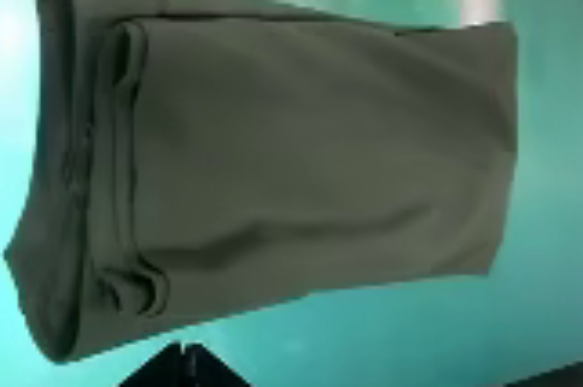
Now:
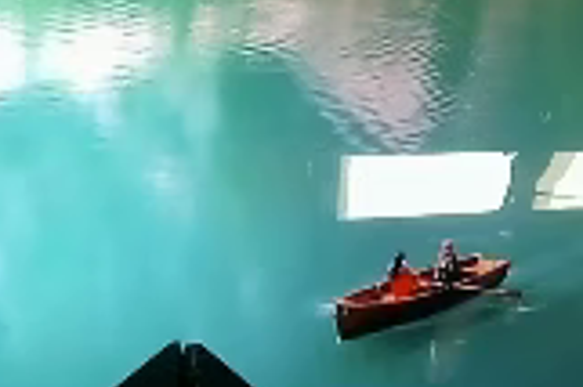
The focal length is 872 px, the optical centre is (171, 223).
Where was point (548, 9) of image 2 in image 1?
out of view
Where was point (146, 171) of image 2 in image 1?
out of view
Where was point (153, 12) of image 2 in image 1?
out of view
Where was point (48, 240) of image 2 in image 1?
out of view
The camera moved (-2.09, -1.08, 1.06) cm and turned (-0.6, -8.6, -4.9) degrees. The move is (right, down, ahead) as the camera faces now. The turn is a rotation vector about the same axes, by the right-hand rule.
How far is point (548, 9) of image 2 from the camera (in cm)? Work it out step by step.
Same point in image 1: out of view, so can't triangulate
Estimated depth ≈ 49.6 cm
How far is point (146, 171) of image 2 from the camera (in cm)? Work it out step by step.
Same point in image 1: out of view, so can't triangulate
Estimated depth ≈ 42.8 cm
